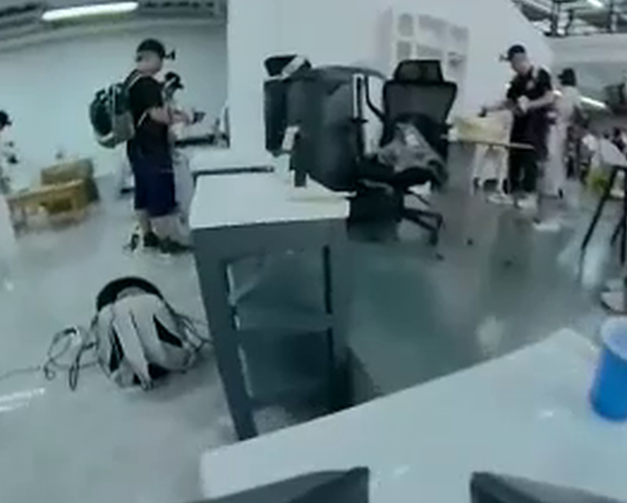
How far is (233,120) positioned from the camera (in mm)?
2737

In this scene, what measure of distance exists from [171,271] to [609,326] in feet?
8.775

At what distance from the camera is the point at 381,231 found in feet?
7.997

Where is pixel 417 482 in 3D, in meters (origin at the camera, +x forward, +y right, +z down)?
(0.210, 0.063, 0.158)

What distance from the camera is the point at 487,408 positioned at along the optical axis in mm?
263

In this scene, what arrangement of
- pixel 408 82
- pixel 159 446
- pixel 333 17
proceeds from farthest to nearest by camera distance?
pixel 333 17, pixel 408 82, pixel 159 446

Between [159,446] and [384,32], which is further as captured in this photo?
[384,32]

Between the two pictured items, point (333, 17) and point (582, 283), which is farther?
point (333, 17)

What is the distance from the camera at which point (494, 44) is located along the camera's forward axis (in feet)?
12.465

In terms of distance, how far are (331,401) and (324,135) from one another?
175.7cm

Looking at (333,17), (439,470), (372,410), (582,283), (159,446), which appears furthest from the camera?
(333,17)

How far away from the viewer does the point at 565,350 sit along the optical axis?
0.311 metres

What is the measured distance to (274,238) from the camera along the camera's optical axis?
37.30 inches

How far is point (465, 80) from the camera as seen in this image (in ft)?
12.461

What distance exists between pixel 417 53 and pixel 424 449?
13.444 feet

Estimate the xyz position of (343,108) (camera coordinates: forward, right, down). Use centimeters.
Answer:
(237.9, 16.9, -95.4)

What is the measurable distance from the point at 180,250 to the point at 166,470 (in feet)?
6.946

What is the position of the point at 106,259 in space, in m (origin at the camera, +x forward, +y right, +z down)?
(2.888, -1.665, 0.041)

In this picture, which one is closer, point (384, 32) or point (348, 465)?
point (348, 465)

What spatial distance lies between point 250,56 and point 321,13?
31.36 inches

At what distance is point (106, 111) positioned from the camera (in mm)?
2623

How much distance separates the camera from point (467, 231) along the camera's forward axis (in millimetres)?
2424

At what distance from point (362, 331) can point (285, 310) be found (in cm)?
30.3
